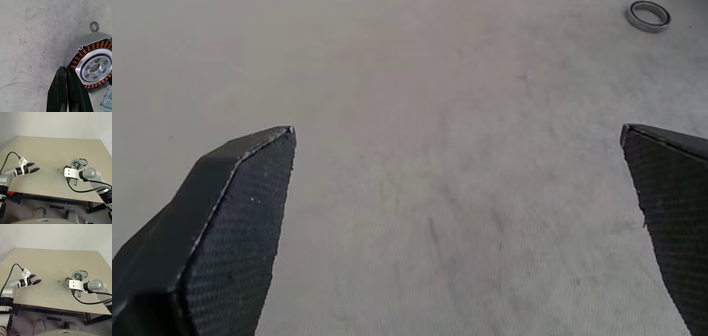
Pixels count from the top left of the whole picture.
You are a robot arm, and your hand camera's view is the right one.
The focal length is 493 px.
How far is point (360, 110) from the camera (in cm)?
17.5
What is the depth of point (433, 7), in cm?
21.4
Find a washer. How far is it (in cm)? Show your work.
Location: (647, 14)
Opposite edges: (631, 5), (665, 28)
Span in pixels = √((665 − 631)² + (28 − 5)²) = 41 px
Real span ≈ 1.8 cm
Depth = focal length × real span ÷ span in pixels = 493 × 1.8 ÷ 41 = 21.6 cm
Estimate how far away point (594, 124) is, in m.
0.178
